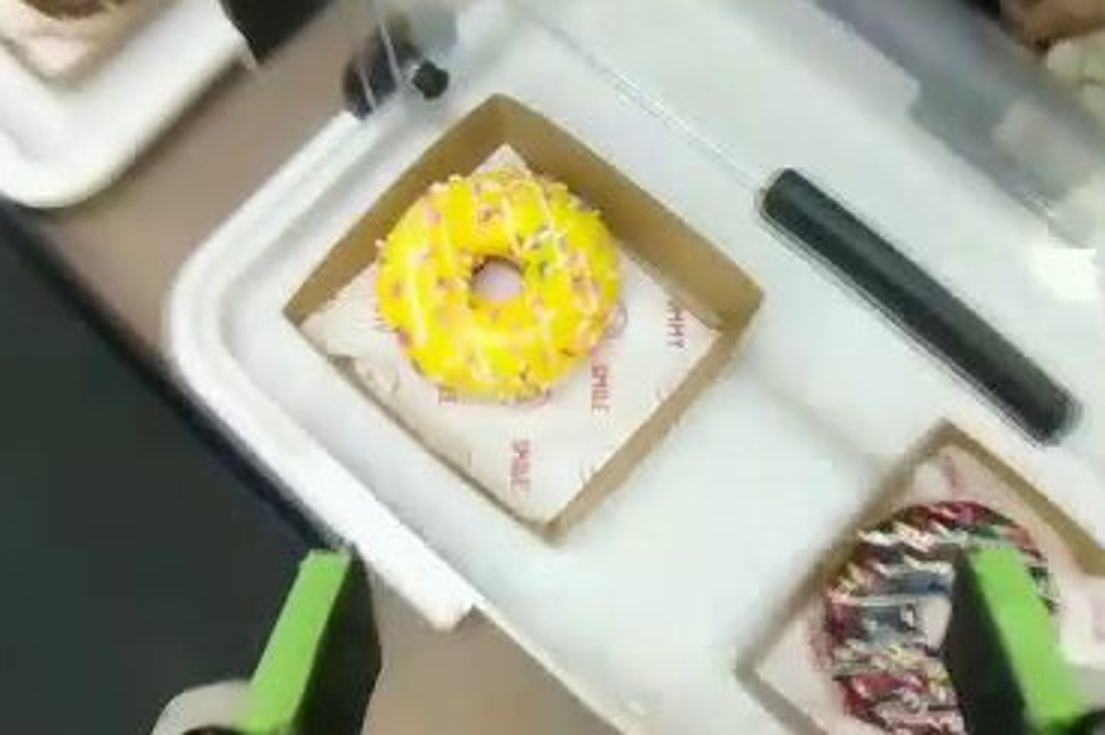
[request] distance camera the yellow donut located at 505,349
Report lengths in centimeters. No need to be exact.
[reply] 39
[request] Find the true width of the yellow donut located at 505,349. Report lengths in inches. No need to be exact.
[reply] 3
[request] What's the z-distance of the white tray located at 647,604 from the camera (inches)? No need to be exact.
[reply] 16
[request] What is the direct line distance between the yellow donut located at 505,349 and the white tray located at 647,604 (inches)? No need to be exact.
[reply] 4
